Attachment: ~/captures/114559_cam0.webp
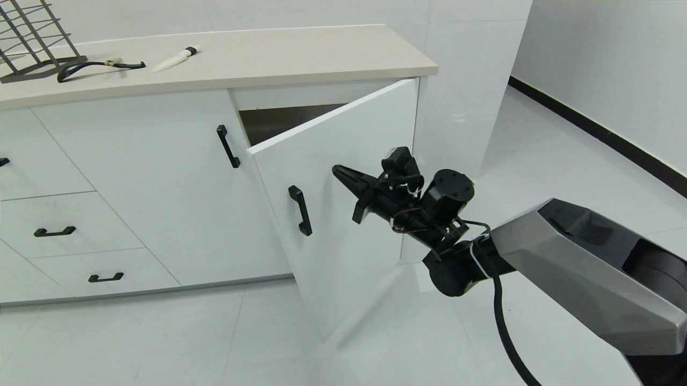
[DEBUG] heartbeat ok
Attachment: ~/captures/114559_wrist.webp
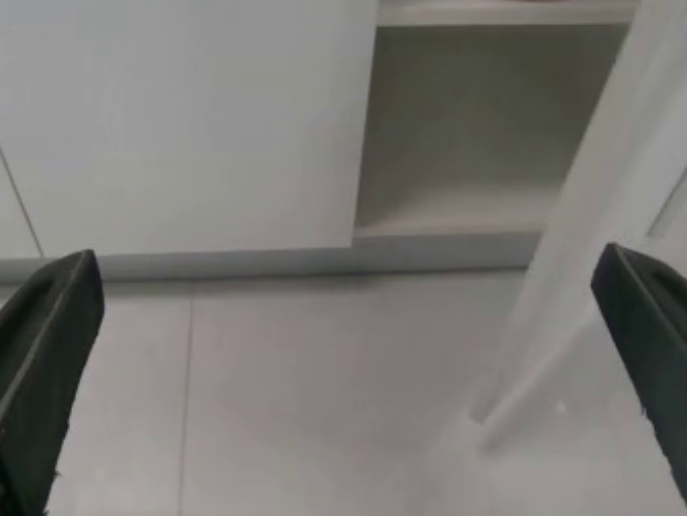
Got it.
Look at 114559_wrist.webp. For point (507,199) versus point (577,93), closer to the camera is point (507,199).
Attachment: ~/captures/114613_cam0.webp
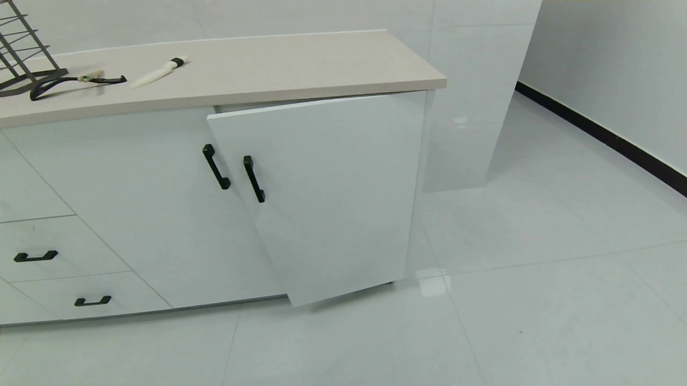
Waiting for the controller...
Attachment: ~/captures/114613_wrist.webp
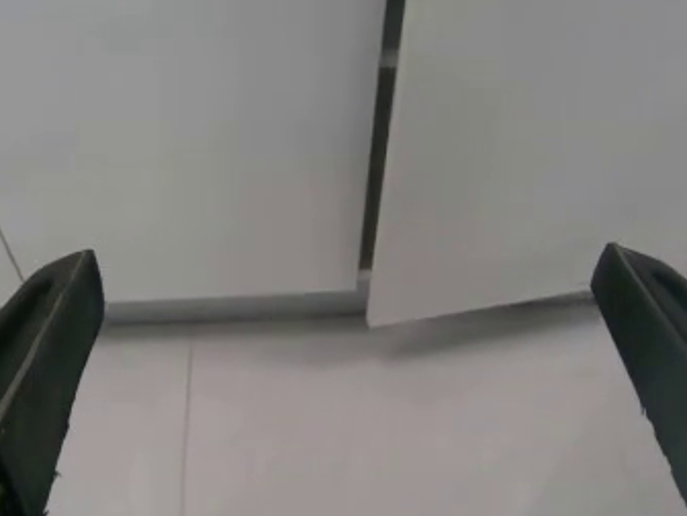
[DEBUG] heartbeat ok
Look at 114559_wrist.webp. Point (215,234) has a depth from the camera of 840 mm.
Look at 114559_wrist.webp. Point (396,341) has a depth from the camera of 912 mm.
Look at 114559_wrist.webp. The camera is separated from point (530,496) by 785 mm.
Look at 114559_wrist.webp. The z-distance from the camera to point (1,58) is 636 mm.
